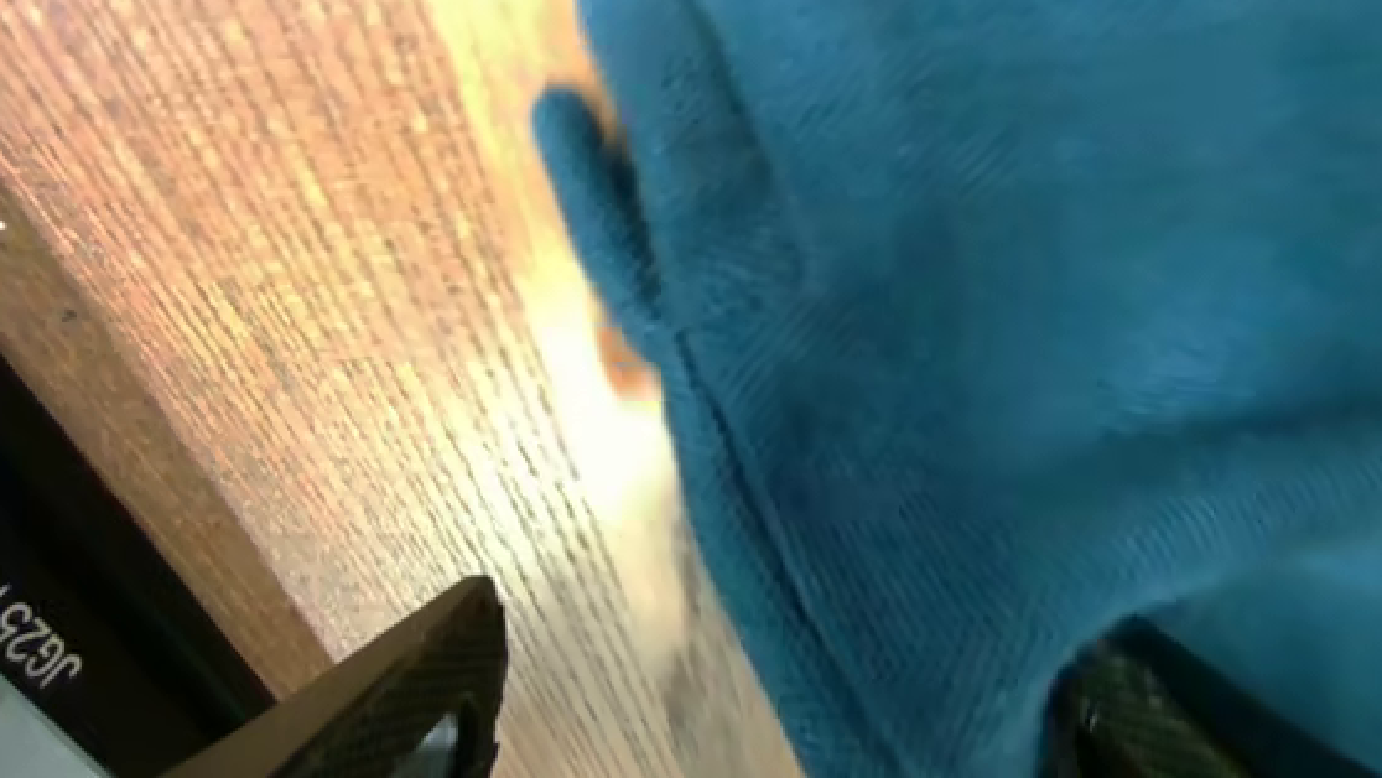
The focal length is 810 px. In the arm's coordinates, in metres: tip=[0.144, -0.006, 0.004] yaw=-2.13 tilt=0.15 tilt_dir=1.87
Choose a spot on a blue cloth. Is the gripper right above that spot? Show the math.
Blue cloth: at (1068, 216)
Where the gripper would land: (788, 505)
Offset right in the picture ≈ 0.027 m
Offset up in the picture ≈ 0.048 m
Picture right, in the arm's axes = (cos(yaw), sin(yaw)) = (cos(-2.13), sin(-2.13)) = (-0.531, -0.848)
Picture up, in the arm's axes = (-sin(yaw), cos(yaw)) = (0.848, -0.531)
Move = offset right × picture right + offset up × picture up = 0.027 × (-0.531, -0.848) + 0.048 × (0.848, -0.531) = (0.026, -0.048) m
Target = tip + move = (0.144, -0.006) + (0.026, -0.048) = (0.170, -0.054) m
Distance to move = √(0.026² + (-0.048)²) = 0.055 m
Lined up (within 0.02 m)? 0.055 ≥ 0.02, so no
